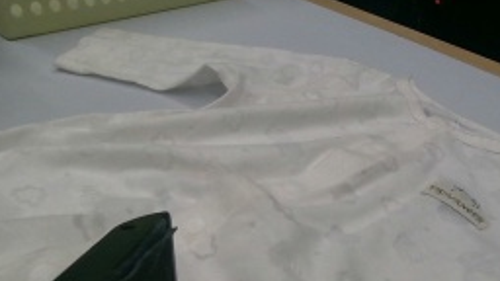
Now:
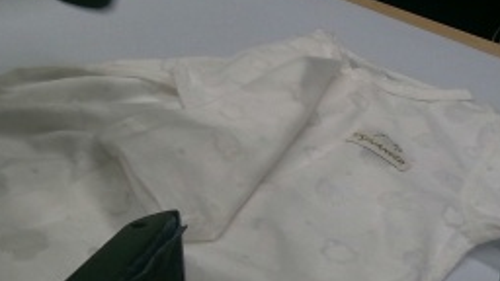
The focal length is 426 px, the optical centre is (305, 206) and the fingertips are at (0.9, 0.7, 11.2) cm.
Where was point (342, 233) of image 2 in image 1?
out of view
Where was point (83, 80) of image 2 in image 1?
[170, 118]
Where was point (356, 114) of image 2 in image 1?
[432, 165]
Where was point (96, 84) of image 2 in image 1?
[182, 122]
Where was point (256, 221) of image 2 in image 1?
[340, 274]
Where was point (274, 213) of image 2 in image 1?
[356, 267]
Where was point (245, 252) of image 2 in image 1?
out of view
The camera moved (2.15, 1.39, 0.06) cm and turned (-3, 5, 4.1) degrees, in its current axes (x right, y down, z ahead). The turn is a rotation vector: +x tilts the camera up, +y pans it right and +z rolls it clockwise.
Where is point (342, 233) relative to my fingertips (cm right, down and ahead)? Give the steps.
Match in image 1: out of view, so can't triangulate
Depth ≈ 19.8 cm
Right of the camera = (x − centre x) × depth / focal length = (342 − 305) × 19.8 / 426 = 1.7 cm
Down from the camera = (y − centre y) × depth / focal length = (233 − 206) × 19.8 / 426 = 1.3 cm
From the fingertips = (right, down, depth) − fingertips = (1.7, 1.3, 19.8) − (0.9, 0.7, 11.2) = (0.8, 0.6, 8.6) cm
Is that point where the fingertips would close? no
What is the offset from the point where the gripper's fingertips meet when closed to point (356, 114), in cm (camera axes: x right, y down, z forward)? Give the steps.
Match in image 1: (432, 165)
Lens distortion: small
Corrected for the turn = (432, 165) rotated by (3, -5, -4.1) degrees = (389, 136)
Parallax in x = 389 − 356 = 33 px
Pixels from centre = 389 − 305 = 84 px
Depth = (focal length × move right − pixels from centre × move ahead) / parallax = (426 × 2.15 − 84 × 0.06) / 33 = (915.9 − 5.04) / 33 = 910.86 / 33 = 27.6 cm
Right of the camera = (x − centre x) × depth / focal length = (356 − 305) × 27.6 / 426 = 3.3 cm
Down from the camera = (y − centre y) × depth / focal length = (114 − 206) × 27.6 / 426 = -6.0 cm
From the fingertips = (right, down, depth) − fingertips = (3.3, -6.0, 27.6) − (0.9, 0.7, 11.2) = (2.4, -6.7, 16.4) cm
Is that point where the fingertips would close? no
